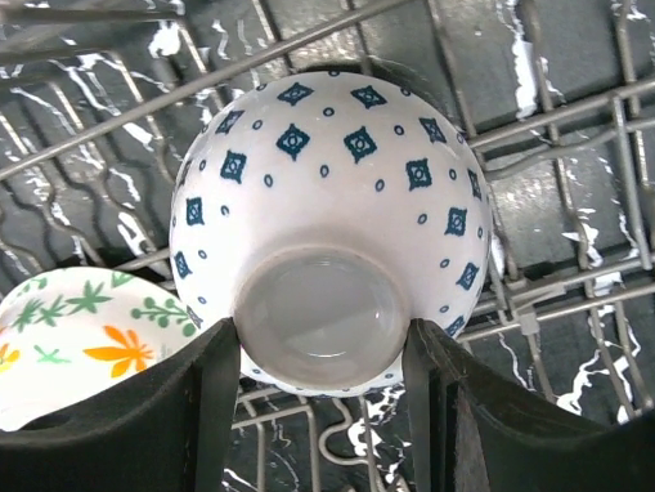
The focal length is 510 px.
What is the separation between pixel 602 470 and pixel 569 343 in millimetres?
205

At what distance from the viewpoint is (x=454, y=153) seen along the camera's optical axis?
0.502 feet

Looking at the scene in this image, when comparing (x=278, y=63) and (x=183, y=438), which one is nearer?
(x=183, y=438)

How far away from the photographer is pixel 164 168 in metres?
0.218

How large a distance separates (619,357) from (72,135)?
0.862 ft

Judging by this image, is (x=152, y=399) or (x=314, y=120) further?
(x=314, y=120)

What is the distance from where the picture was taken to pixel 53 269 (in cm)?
24.7

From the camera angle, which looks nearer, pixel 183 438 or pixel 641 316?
pixel 183 438

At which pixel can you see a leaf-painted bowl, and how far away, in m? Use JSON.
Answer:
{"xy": [71, 343], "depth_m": 0.203}

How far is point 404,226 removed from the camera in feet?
0.454

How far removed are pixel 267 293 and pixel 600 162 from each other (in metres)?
0.143

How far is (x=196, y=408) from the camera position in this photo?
102 mm

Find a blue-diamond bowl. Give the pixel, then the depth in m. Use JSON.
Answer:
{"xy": [326, 202], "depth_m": 0.135}

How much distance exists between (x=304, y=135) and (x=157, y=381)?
0.075m

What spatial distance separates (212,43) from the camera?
7.72 inches

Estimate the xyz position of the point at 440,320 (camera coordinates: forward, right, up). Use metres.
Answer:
(0.149, 0.034, -0.022)

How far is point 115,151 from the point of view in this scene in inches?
8.62

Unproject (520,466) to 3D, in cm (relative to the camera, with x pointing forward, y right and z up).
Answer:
(5.9, 2.4, -2.7)

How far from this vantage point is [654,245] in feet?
0.662
